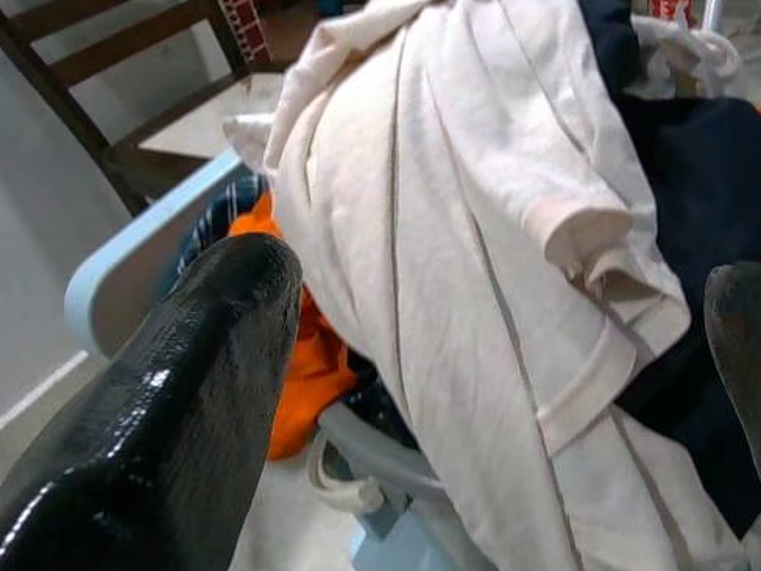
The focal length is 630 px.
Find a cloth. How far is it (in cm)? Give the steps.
Position in the image: (443, 150)
Edge pixels: (380, 372), (655, 224)
Size in pixels = √((655 - 380)² + (372 - 224)²) = 312 px
Physical size ≈ 11.0 cm
Distance from the camera = focal length × physical size / size in pixels = 630 × 11.0 / 312 = 22.2 cm
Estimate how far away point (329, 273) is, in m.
0.25
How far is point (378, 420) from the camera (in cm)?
29.0
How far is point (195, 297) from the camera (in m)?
0.07
